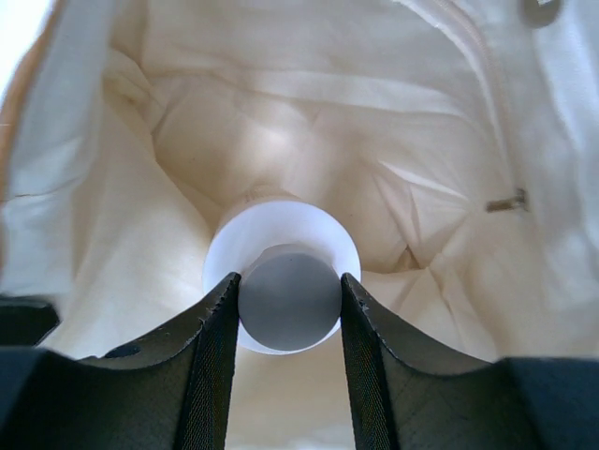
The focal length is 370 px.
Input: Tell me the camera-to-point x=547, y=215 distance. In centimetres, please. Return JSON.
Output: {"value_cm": 17.4}
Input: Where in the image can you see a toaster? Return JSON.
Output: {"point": null}
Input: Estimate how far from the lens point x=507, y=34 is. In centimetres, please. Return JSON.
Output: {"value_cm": 15.0}
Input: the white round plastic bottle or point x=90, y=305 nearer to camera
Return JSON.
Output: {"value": "white round plastic bottle"}
